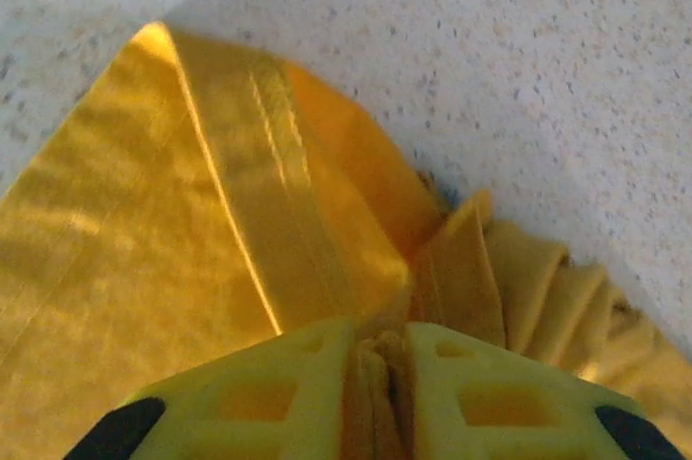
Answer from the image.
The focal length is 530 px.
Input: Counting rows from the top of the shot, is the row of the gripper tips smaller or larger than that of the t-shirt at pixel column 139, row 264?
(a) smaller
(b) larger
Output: b
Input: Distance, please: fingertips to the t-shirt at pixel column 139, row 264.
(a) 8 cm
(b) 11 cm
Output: a
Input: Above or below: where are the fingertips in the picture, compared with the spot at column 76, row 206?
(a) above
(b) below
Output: b
